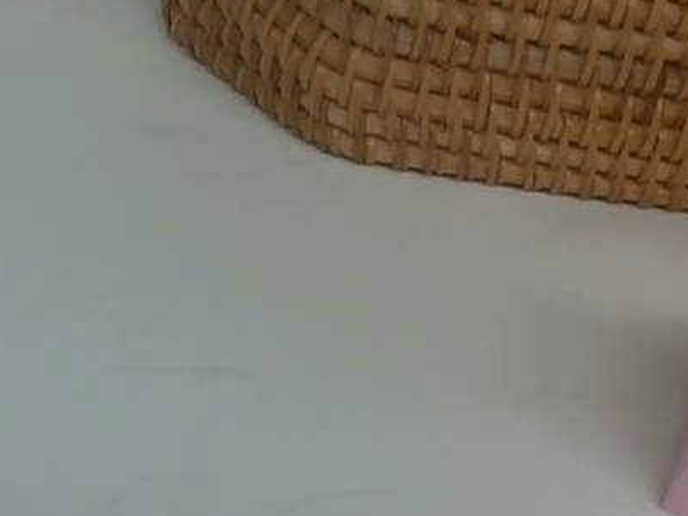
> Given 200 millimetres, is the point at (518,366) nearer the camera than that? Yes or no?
no
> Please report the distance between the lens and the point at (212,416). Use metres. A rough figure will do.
~0.27 metres
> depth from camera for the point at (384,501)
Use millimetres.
~269 millimetres
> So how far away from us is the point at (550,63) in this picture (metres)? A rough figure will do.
~0.32 metres
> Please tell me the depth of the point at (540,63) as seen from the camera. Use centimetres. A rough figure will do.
~32 centimetres
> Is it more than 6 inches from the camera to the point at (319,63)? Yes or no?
yes
